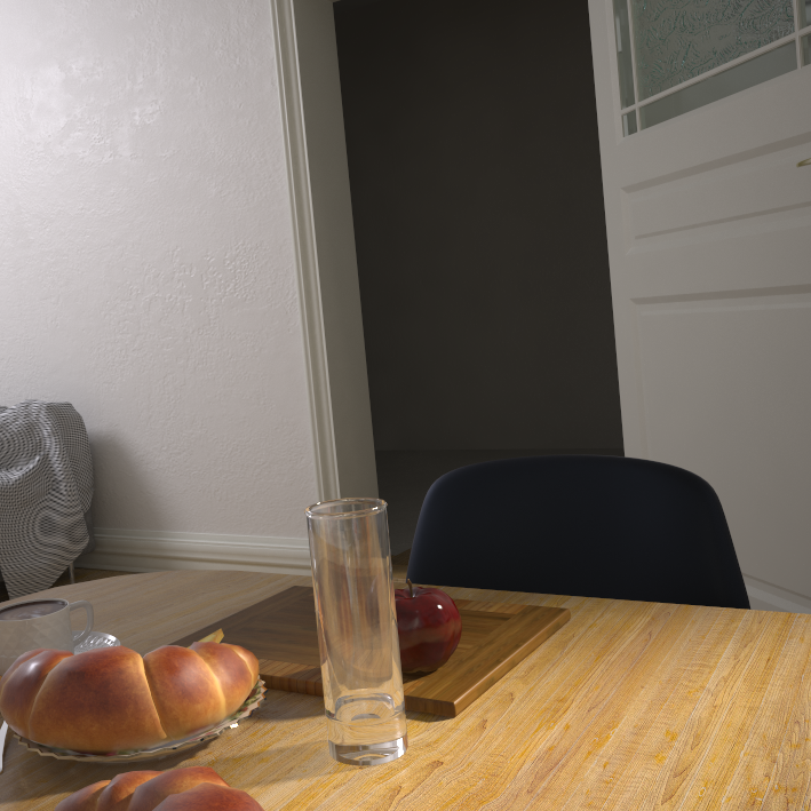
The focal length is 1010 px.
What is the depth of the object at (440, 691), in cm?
76.6
